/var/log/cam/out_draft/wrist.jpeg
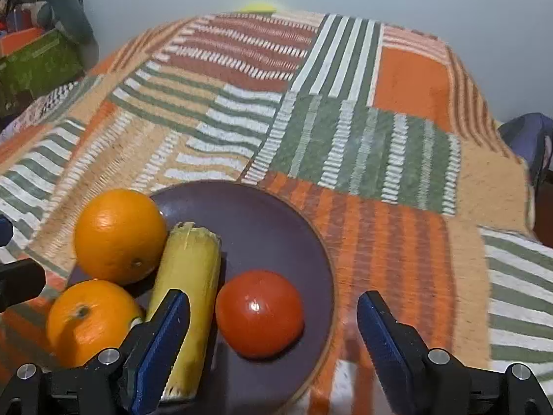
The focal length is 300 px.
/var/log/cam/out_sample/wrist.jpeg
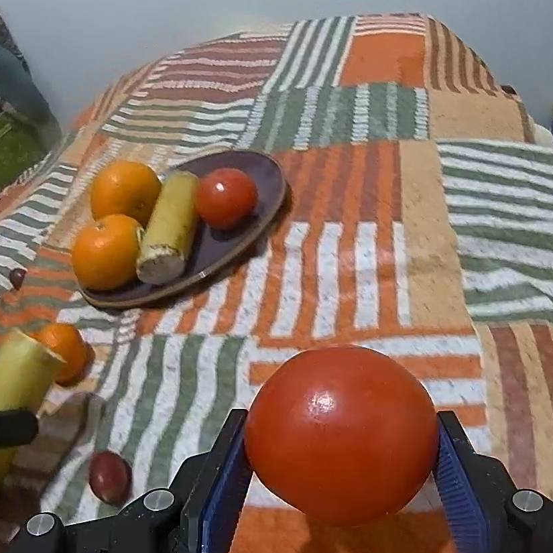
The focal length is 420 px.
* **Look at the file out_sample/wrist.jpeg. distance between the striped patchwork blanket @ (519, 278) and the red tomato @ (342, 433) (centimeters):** 19
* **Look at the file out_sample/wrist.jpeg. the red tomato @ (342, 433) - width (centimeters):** 5
